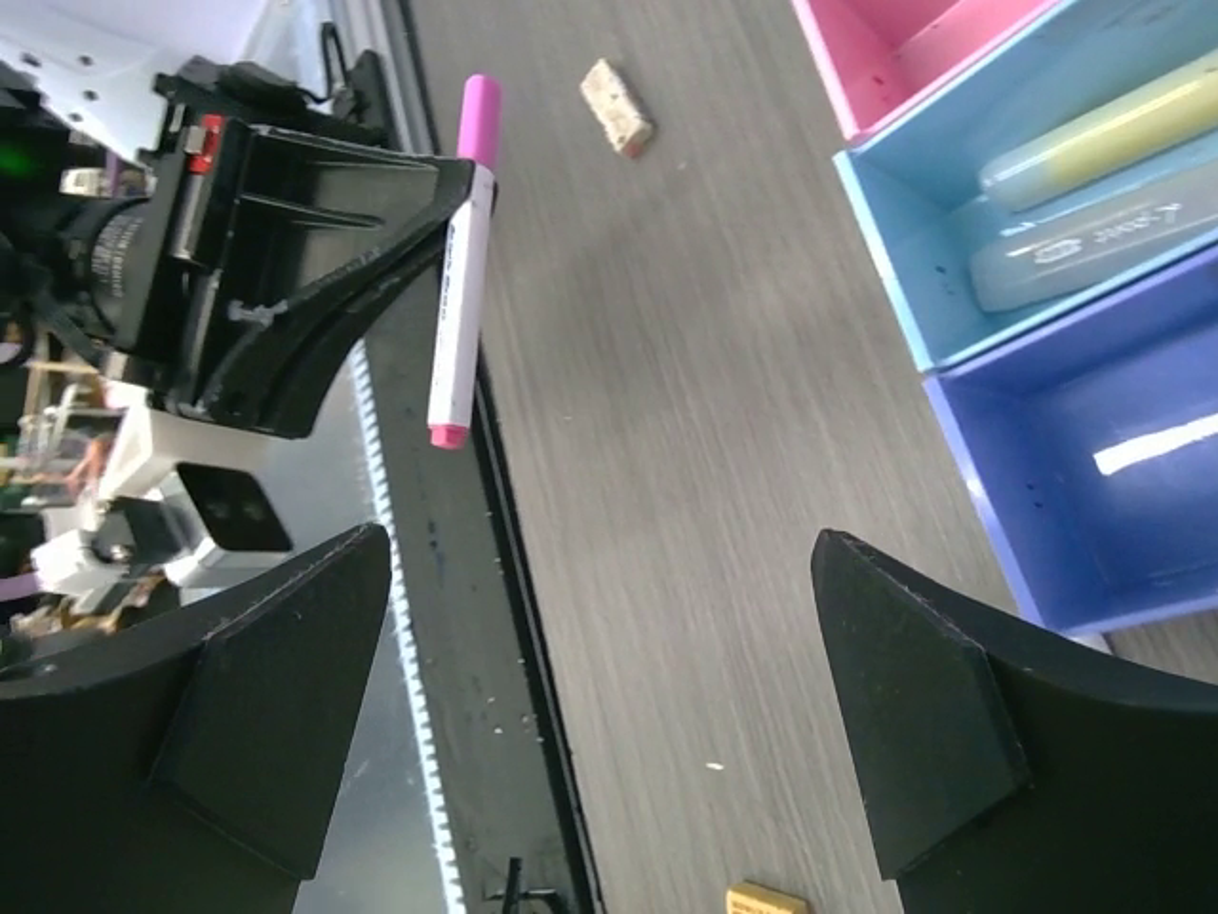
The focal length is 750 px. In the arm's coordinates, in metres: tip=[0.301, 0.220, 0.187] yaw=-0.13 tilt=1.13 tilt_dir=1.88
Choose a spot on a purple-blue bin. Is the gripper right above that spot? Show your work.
Purple-blue bin: pixel (1080, 427)
Where the gripper would land: (915, 534)
Error right in the image ~ 0.057 m
Error up in the image ~ 0.036 m
Image right, in the arm's axes = (cos(yaw), sin(yaw)) = (cos(-0.13), sin(-0.13)) = (0.992, -0.130)
Image up, in the arm's axes = (-sin(yaw), cos(yaw)) = (0.130, 0.992)
Move = error right * image right + error up * image up = 0.057 * (0.992, -0.130) + 0.036 * (0.130, 0.992) = (0.061, 0.028) m
Target = tip + move = (0.301, 0.220) + (0.061, 0.028) = (0.362, 0.248) m
Distance to move = sqrt(0.061**2 + 0.028**2) = 0.067 m
Lined up (within 0.02 m)? 0.067 >= 0.02, so no
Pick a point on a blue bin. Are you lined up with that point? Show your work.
Blue bin: pixel (923, 214)
Where the gripper would land: (915, 534)
Error right in the image ~ 0.020 m
Error up in the image ~ 0.107 m
Image right, in the arm's axes = (cos(yaw), sin(yaw)) = (cos(-0.13), sin(-0.13)) = (0.992, -0.130)
Image up, in the arm's axes = (-sin(yaw), cos(yaw)) = (0.130, 0.992)
Move = error right * image right + error up * image up = 0.020 * (0.992, -0.130) + 0.107 * (0.130, 0.992) = (0.034, 0.104) m
Target = tip + move = (0.301, 0.220) + (0.034, 0.104) = (0.335, 0.324) m
Distance to move = sqrt(0.034**2 + 0.104**2) = 0.109 m
Lined up (within 0.02 m)? 0.109 >= 0.02, so no
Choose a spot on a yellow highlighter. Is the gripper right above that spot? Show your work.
Yellow highlighter: pixel (1173, 109)
Where the gripper would land: (915, 534)
Error right in the image ~ 0.087 m
Error up in the image ~ 0.122 m
Image right, in the arm's axes = (cos(yaw), sin(yaw)) = (cos(-0.13), sin(-0.13)) = (0.992, -0.130)
Image up, in the arm's axes = (-sin(yaw), cos(yaw)) = (0.130, 0.992)
Move = error right * image right + error up * image up = 0.087 * (0.992, -0.130) + 0.122 * (0.130, 0.992) = (0.102, 0.110) m
Target = tip + move = (0.301, 0.220) + (0.102, 0.110) = (0.403, 0.330) m
Distance to move = sqrt(0.102**2 + 0.110**2) = 0.150 m
Lined up (within 0.02 m)? 0.150 >= 0.02, so no
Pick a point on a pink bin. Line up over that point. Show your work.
Pink bin: pixel (885, 56)
Where the gripper would land: (915, 534)
Error right in the image ~ 0.004 m
Error up in the image ~ 0.175 m
Image right, in the arm's axes = (cos(yaw), sin(yaw)) = (cos(-0.13), sin(-0.13)) = (0.992, -0.130)
Image up, in the arm's axes = (-sin(yaw), cos(yaw)) = (0.130, 0.992)
Move = error right * image right + error up * image up = 0.004 * (0.992, -0.130) + 0.175 * (0.130, 0.992) = (0.027, 0.173) m
Target = tip + move = (0.301, 0.220) + (0.027, 0.173) = (0.328, 0.393) m
Distance to move = sqrt(0.027**2 + 0.173**2) = 0.175 m
Lined up to begin with (within 0.02 m)? 0.175 >= 0.02, so no
